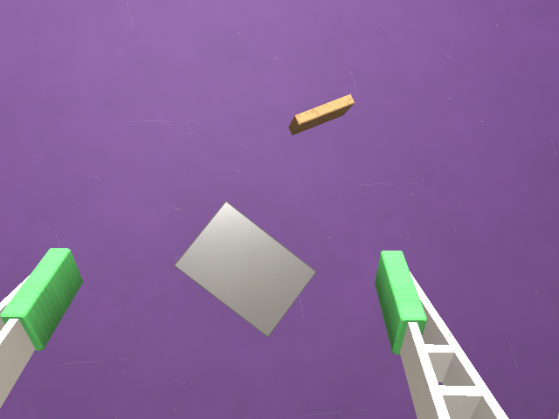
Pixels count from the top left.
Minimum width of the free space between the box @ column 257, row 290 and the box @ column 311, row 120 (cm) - 8.7 cm
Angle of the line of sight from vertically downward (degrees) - 8 degrees
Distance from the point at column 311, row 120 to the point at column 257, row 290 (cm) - 14.8 cm
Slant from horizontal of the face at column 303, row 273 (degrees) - 0 degrees
